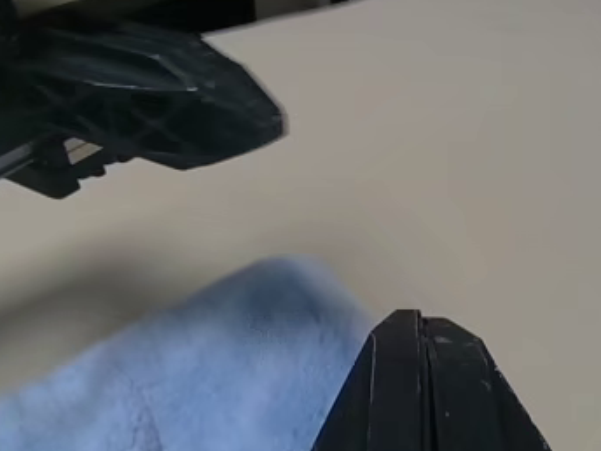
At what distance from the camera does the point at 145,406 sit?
0.223 metres

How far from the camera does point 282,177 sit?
1.246 ft

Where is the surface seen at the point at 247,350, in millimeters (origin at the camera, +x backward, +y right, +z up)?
(-241, -18, -44)

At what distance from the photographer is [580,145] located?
15.00 inches

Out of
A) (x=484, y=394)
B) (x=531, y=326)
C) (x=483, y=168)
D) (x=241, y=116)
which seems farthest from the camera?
(x=483, y=168)

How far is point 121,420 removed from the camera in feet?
0.719

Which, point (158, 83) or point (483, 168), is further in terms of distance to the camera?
point (483, 168)

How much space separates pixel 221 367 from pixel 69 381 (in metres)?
0.054

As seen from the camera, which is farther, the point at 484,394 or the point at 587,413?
the point at 587,413

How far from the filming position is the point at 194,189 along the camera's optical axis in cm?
37.6

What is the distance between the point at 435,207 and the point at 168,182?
14.7 centimetres

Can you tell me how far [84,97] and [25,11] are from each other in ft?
0.109

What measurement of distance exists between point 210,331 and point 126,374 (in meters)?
0.033

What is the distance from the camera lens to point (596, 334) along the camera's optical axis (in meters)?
0.240

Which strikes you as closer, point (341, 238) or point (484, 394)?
point (484, 394)

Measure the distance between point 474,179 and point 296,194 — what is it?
3.64 inches

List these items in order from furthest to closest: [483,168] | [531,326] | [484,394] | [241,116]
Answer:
1. [483,168]
2. [531,326]
3. [241,116]
4. [484,394]

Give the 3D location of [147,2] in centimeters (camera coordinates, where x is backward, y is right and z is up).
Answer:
(-25.1, -5.3, 7.7)

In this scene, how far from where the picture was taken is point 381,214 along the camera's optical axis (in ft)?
1.091

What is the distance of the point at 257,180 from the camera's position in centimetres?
37.8

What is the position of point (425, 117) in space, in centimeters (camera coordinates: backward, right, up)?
(-43.9, 7.9, 6.7)

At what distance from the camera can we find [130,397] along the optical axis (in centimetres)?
22.8
